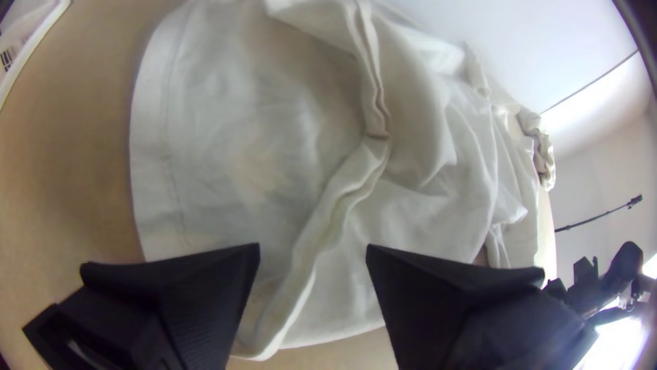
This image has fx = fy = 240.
### For this image, determine the depth of pixel (225,338). Reply in plain English.
Maybe 7.2 cm.

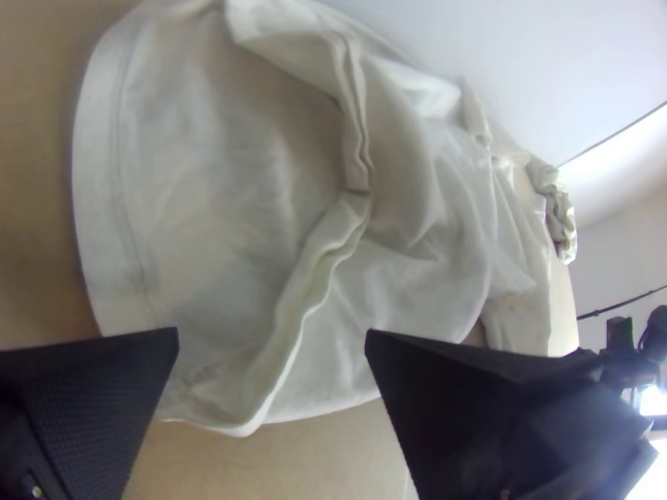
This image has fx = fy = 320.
### For this image, determine the depth of pixel (379,380). Reply in plain English.
Maybe 9.6 cm.

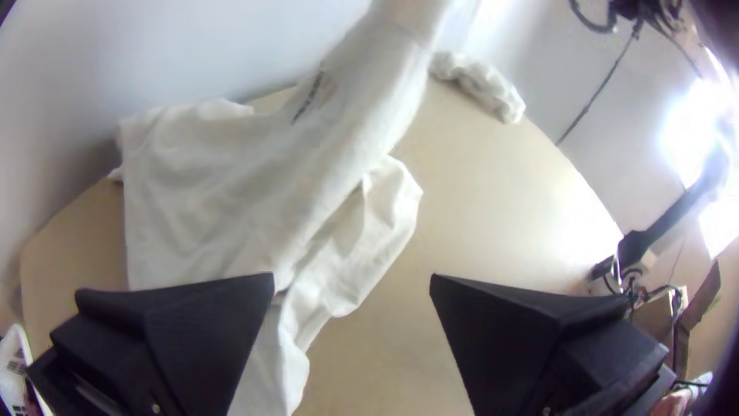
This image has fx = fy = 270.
### For this image, determine the depth of pixel (426,143). Reply in plain English.
Maybe 43.3 cm.

